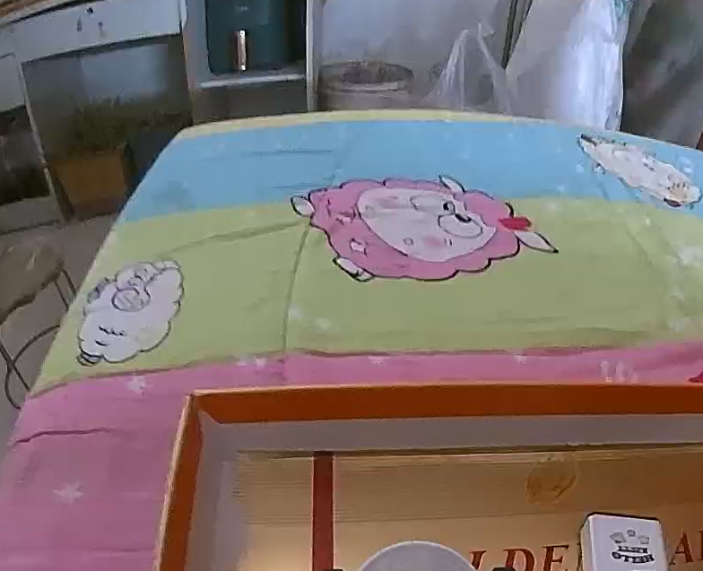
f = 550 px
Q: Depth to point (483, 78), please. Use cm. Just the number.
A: 108.5
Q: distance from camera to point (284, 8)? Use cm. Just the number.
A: 138.0
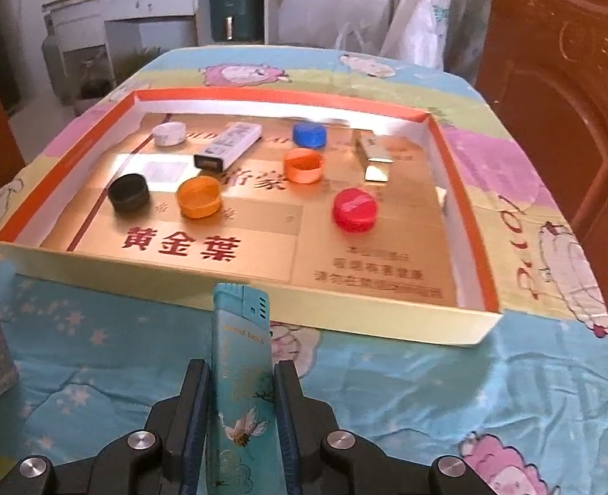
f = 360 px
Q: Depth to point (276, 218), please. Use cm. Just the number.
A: 23.3
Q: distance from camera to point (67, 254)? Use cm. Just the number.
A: 16.2
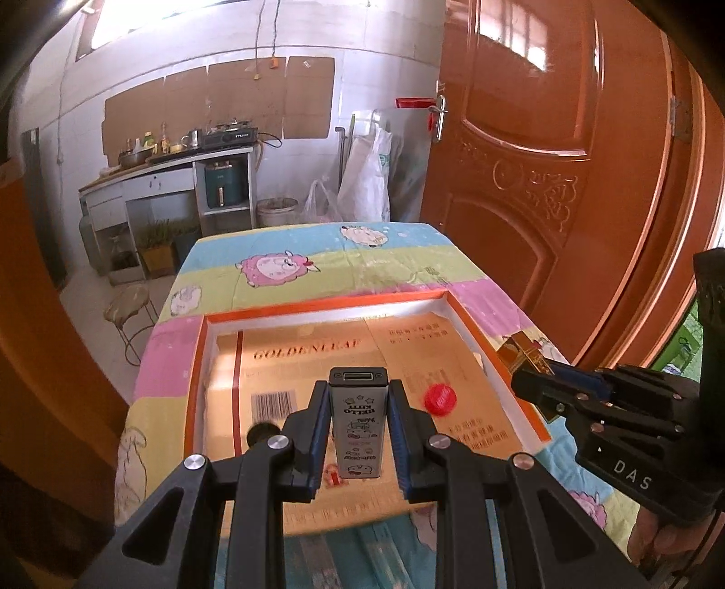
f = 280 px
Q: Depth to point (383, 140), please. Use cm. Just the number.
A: 119.2
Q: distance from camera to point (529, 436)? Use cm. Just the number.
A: 20.9
